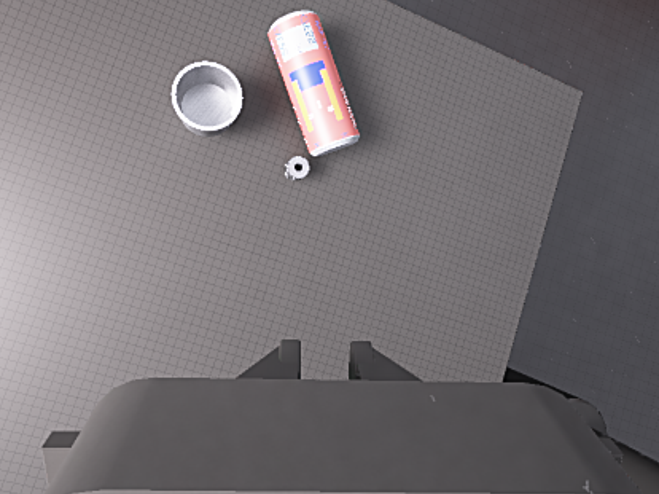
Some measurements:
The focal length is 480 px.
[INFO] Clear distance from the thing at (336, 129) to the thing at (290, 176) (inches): 0.3
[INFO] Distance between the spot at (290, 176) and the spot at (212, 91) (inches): 4.5
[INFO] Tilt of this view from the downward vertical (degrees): 15
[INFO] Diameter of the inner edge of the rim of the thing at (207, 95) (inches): 2.2
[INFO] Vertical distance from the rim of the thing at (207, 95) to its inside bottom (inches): 1.6
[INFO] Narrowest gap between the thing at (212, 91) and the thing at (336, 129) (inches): 2.0
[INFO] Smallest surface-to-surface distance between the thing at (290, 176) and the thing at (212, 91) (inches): 2.6
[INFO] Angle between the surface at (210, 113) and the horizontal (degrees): 0
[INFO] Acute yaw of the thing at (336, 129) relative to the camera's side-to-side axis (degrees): 70
